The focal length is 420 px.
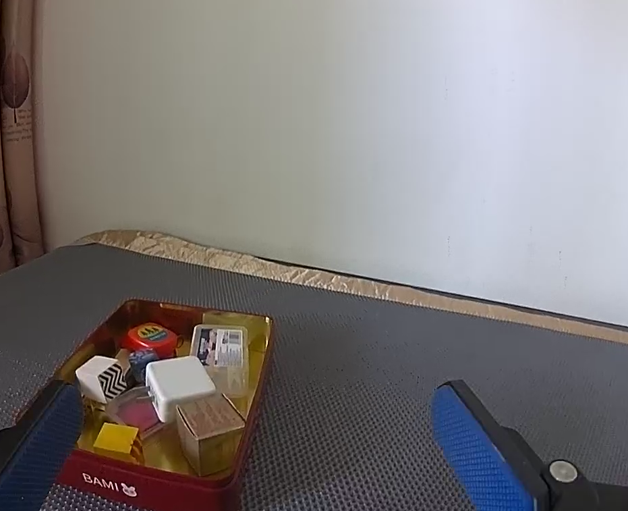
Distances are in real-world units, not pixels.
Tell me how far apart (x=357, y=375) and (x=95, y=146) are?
71.4 cm

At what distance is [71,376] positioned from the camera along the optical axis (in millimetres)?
321

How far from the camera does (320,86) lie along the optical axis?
65.8 cm

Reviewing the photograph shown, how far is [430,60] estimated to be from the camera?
0.60 m

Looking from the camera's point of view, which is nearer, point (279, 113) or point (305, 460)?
point (305, 460)

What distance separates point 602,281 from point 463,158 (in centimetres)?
36.6

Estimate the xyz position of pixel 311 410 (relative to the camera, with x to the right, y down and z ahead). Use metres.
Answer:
(0.000, 0.150, 0.384)

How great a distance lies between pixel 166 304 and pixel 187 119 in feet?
1.39

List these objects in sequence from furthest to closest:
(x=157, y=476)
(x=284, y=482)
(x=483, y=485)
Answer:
(x=284, y=482), (x=157, y=476), (x=483, y=485)

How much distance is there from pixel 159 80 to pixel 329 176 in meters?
0.38

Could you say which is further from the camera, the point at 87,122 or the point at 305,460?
the point at 87,122

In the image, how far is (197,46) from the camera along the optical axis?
669 mm

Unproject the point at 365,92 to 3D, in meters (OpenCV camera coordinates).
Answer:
(0.090, -0.269, 0.647)

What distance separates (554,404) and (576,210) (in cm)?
37.0

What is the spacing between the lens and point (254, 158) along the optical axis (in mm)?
723

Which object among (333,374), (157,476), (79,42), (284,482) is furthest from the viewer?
(79,42)

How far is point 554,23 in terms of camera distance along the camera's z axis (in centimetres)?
52.2

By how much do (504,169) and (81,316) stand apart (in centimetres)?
68.1

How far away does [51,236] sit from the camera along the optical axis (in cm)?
87.7

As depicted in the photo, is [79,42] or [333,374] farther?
[79,42]

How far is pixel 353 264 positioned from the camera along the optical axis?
751mm

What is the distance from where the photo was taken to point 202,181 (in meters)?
0.76

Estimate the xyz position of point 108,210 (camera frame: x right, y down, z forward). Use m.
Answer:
(-0.443, -0.100, 0.820)
